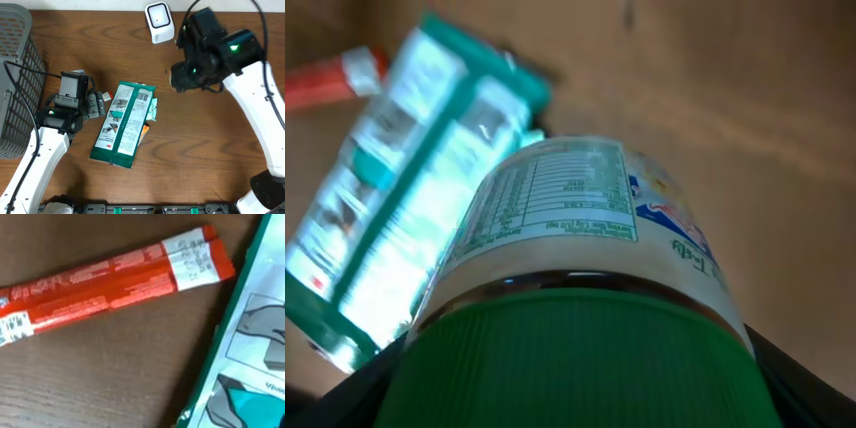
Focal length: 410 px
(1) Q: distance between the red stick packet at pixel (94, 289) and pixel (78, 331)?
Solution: 27 mm
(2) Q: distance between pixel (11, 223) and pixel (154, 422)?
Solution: 141 mm
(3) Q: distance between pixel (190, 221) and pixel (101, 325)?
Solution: 82 mm
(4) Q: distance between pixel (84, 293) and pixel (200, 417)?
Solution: 88 mm
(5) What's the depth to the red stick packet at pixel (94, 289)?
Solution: 223 mm
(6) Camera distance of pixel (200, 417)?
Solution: 211 mm
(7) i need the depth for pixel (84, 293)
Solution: 222 mm
